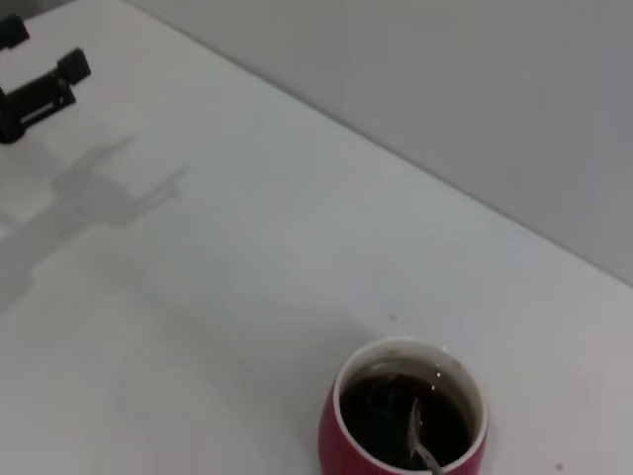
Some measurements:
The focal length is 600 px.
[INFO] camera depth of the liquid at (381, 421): 0.357 metres
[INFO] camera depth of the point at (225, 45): 0.635 metres
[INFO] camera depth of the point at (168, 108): 0.594 metres
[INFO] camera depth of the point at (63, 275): 0.461 metres
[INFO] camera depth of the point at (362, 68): 0.513 metres
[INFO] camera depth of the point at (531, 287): 0.464 metres
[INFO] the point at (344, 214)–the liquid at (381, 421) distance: 0.200 metres
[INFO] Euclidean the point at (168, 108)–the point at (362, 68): 0.204 metres
